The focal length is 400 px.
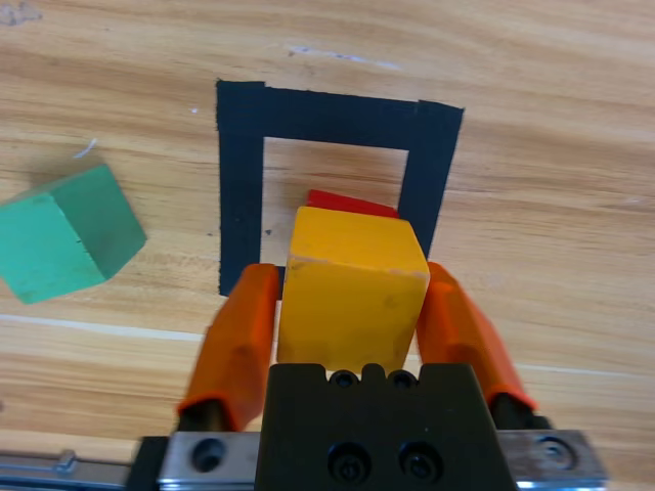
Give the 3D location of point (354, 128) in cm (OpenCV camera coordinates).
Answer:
(1.2, -5.3, 16.9)

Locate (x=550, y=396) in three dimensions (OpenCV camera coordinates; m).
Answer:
(0.132, 0.084, 0.234)

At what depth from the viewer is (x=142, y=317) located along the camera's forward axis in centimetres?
21.4

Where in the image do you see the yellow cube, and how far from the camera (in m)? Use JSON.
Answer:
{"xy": [353, 292], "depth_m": 0.120}

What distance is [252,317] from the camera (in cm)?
11.4

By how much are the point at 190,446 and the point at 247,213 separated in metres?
0.124

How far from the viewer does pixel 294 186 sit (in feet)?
0.595

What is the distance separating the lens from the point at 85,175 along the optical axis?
0.163m

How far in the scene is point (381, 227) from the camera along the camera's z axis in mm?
140

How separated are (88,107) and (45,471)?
237mm

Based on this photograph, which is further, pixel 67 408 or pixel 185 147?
pixel 67 408

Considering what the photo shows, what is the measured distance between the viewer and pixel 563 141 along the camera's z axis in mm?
170

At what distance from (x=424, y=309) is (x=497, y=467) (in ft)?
0.220

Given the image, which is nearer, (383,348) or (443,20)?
(383,348)

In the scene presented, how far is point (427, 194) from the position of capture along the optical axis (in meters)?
0.182

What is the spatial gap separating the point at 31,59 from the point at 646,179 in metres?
0.266

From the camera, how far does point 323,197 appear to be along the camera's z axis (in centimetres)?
18.1
